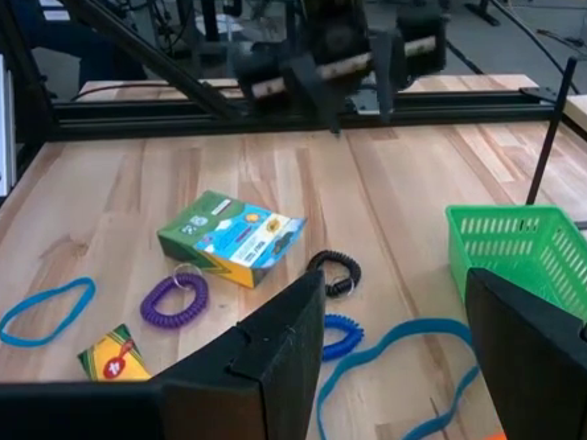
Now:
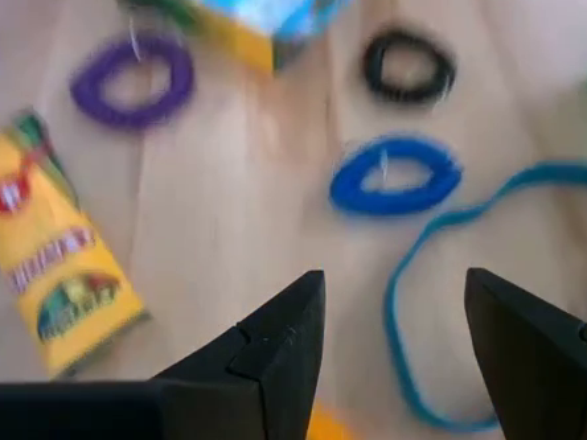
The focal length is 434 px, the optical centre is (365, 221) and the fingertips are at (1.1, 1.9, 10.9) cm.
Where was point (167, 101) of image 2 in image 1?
[193, 309]
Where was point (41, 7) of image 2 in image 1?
[122, 266]
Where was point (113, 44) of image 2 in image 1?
[164, 282]
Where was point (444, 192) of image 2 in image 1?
[353, 344]
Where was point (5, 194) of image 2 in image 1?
[112, 367]
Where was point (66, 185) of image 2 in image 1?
[142, 360]
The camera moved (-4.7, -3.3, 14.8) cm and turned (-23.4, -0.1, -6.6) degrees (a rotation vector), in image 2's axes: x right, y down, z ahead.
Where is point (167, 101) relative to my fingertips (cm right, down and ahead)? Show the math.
Match in image 1: (193, 309)
Lens distortion: small
Without the rotation = (193, 309) rotated by (23.4, 0.1, 6.6) degrees = (193, 109)
Disparity in x = 193 - 167 = 26 px
Pixels from centre = 193 - 365 = -172 px
Depth = (focal length · move right - pixels from centre · move ahead) / disparity = (434 · (-4.7) - (-172) · 14.8) / 26 = (-2039.8 - (-2545.6)) / 26 = 505.8 / 26 = 19.5 cm
Right of the camera ≈ -9.1 cm
Down from the camera ≈ -5.5 cm
Offset = (right, down, depth) - fingertips = (-9.1, -5.5, 19.5) - (1.1, 1.9, 10.9) = (-10.2, -7.4, 8.6) cm
Would the fingertips close on that exact spot? no
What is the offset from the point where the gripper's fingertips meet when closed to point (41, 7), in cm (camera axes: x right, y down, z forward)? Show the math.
Match in image 1: (122, 266)
Lens distortion: small
Without the rotation = (122, 266) rotated by (23.4, 0.1, 6.6) degrees = (116, 54)
Disparity in x = 116 - 41 = 75 px
Pixels from centre = 116 - 365 = -249 px
Depth = (focal length · move right - pixels from centre · move ahead) / disparity = (434 · (-4.7) - (-249) · 14.8) / 75 = (-2039.8 - (-3685.2)) / 75 = 1645.4 / 75 = 21.9 cm
Right of the camera ≈ -16.6 cm
Down from the camera ≈ -10.9 cm
Offset = (right, down, depth) - fingertips = (-16.6, -10.9, 21.9) - (1.1, 1.9, 10.9) = (-17.7, -12.8, 11.0) cm
Would the fingertips close on that exact spot? no
